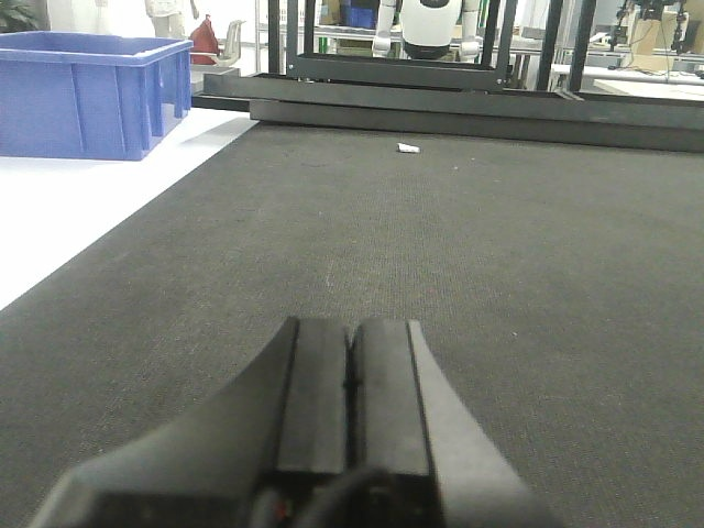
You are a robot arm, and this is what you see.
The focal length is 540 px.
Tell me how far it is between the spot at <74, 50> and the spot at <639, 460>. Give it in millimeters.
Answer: 1194
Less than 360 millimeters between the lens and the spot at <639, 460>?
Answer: Yes
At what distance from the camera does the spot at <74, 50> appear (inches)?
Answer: 44.0
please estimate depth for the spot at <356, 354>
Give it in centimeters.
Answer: 10.1
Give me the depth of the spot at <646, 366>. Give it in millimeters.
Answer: 359
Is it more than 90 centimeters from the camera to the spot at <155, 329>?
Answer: No
